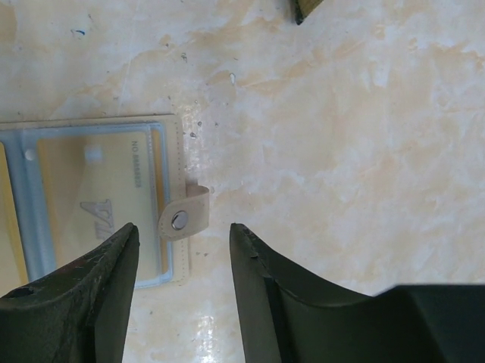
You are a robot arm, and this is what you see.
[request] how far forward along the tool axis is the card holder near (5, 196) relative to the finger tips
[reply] 22 mm.
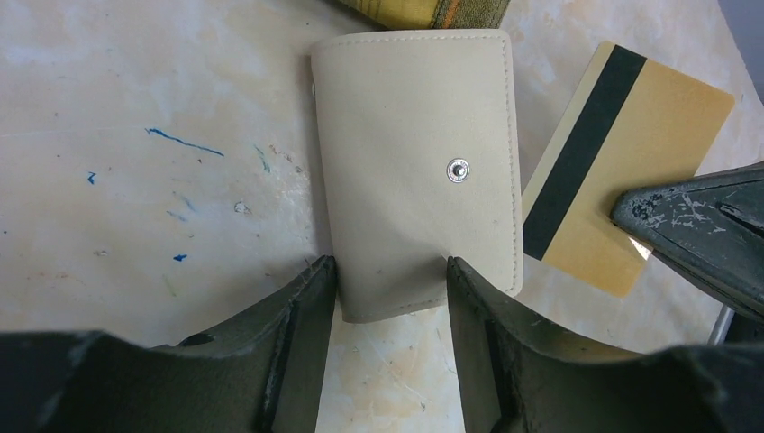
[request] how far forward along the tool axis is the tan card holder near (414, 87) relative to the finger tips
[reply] 51 mm.
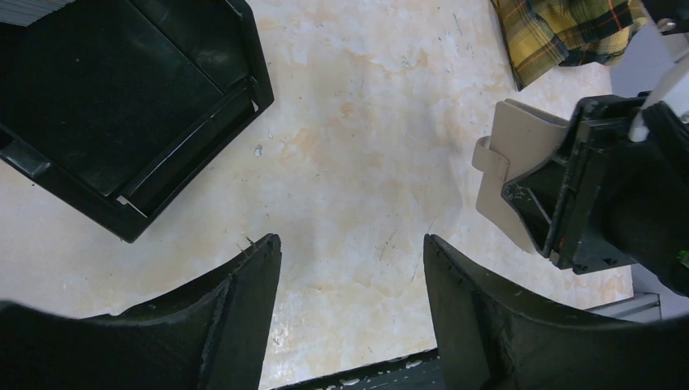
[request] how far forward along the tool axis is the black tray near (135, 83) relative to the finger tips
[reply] 105 mm.
